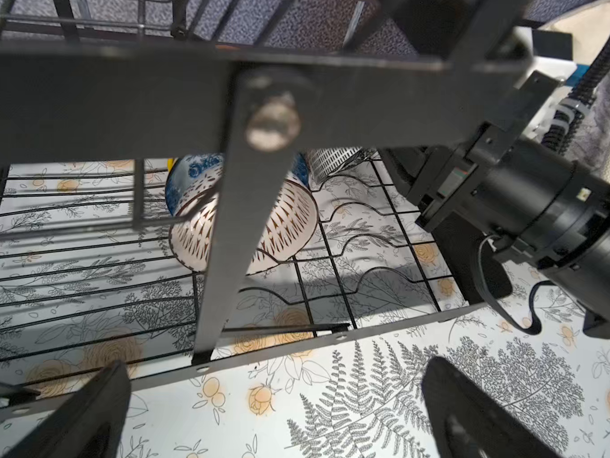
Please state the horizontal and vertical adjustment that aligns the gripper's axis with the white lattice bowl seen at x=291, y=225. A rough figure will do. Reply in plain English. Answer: To center the white lattice bowl seen at x=291, y=225 on the tool axis, the gripper moves 2 cm right and 5 cm down.
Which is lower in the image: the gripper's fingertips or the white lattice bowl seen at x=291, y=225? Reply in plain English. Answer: The gripper's fingertips are lower in the image.
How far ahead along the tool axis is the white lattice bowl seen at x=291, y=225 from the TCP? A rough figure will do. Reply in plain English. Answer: Around 16 cm to go.
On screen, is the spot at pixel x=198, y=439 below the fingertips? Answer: Yes.
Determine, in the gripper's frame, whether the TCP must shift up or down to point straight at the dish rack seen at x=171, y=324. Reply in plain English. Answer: In gripper coordinates, pointing straight at the dish rack seen at x=171, y=324 requires the gripper to move down.
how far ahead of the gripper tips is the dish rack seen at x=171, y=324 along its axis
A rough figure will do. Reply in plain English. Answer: Still 11 cm.
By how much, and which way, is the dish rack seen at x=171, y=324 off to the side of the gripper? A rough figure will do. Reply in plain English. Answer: 8 cm left to line up with the dish rack seen at x=171, y=324.
